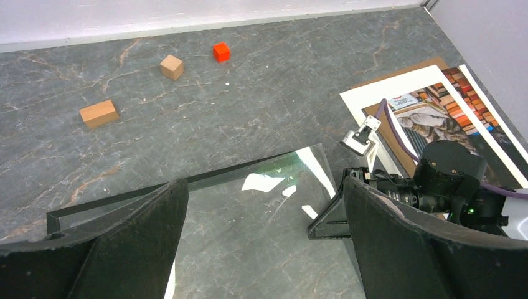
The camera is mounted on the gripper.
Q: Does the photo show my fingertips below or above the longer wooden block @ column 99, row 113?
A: Below.
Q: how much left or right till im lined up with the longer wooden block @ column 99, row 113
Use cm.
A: Left by 27.2 cm.
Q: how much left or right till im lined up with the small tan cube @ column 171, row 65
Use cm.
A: Left by 17.4 cm.
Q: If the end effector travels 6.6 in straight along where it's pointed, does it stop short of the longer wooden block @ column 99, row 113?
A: Yep.
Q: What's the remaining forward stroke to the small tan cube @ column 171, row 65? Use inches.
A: 14.0 in.
